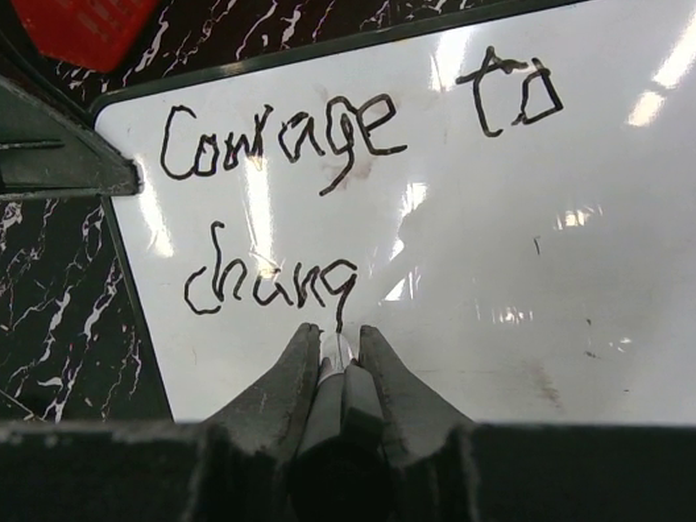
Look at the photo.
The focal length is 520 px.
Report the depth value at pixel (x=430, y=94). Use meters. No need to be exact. Depth: 0.19 m.
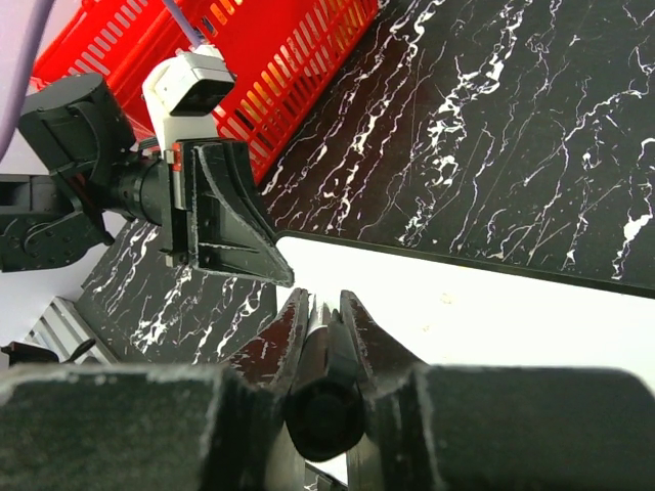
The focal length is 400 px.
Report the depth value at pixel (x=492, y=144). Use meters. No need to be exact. Depth: 0.43 m.
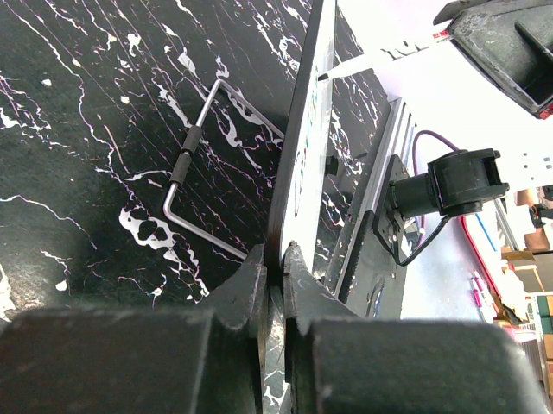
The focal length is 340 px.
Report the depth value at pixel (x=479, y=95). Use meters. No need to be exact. Depth: 0.69 m.
